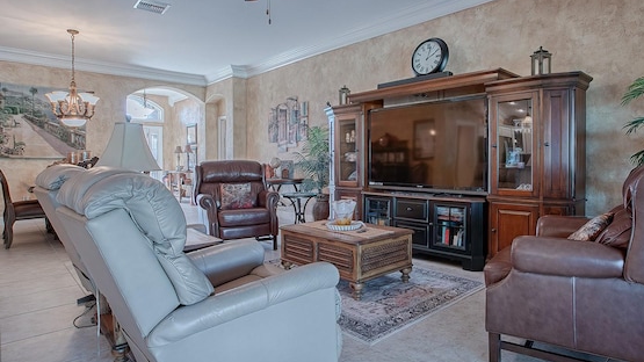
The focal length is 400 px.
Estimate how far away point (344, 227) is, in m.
3.414
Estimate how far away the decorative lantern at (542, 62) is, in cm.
370.1
